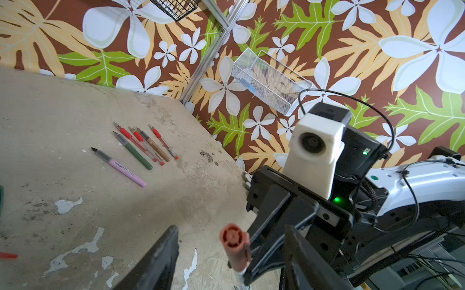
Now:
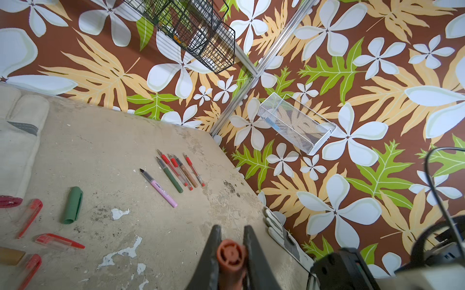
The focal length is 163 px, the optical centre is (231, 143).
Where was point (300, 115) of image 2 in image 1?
[277, 74]
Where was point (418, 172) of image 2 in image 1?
[384, 124]
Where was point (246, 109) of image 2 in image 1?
[219, 70]
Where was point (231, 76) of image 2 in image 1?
[197, 29]
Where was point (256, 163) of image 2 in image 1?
[233, 129]
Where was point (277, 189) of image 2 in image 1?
[255, 153]
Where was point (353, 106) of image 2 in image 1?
[329, 62]
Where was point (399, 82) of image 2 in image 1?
[374, 33]
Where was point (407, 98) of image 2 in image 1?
[381, 50]
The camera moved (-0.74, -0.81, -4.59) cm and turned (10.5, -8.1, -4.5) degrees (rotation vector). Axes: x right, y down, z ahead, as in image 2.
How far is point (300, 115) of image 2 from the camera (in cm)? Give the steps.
Same point in image 1: (277, 74)
Lens distortion: small
Corrected for the turn = (277, 74) rotated by (-10.5, 8.1, 4.5) degrees = (304, 109)
Parallax in y = 109 - 115 = -6 px, too small to triangulate
Depth by eye ≈ 72.3 cm
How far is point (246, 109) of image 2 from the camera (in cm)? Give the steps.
Same point in image 1: (219, 70)
Lens distortion: small
Corrected for the turn = (219, 70) rotated by (-10.5, 8.1, 4.5) degrees = (246, 104)
Parallax in y = 104 - 109 = -5 px, too small to triangulate
Depth by eye ≈ 88.2 cm
